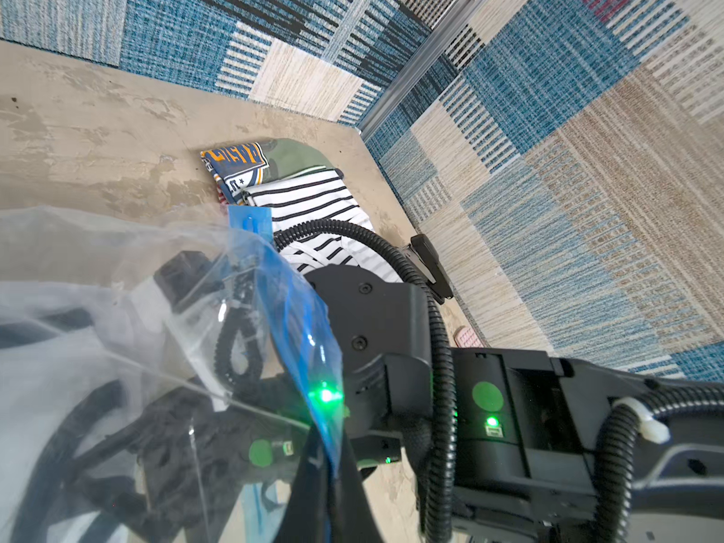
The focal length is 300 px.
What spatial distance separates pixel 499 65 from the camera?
61.3cm

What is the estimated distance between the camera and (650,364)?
0.575 meters

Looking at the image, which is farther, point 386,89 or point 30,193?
point 386,89

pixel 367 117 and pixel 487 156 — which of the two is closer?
pixel 487 156

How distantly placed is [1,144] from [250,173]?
0.785ft

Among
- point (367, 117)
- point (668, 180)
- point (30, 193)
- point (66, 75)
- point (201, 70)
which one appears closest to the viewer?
point (30, 193)

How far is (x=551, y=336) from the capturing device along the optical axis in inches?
25.69

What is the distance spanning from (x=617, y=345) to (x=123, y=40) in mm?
892

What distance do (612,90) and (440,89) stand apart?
0.963 ft

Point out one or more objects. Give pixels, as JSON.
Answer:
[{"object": "blue zip strip", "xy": [293, 319]}]

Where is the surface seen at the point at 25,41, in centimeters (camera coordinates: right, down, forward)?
(-38.5, -24.6, 29.6)

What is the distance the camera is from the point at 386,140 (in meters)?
0.780

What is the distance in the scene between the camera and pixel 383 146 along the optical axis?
0.787 meters

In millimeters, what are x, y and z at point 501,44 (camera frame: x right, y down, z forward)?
(264, -410, 605)

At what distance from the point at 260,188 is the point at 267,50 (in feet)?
0.901

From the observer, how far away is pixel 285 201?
0.396 metres

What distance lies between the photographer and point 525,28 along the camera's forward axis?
1.904 ft

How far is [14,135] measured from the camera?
246mm
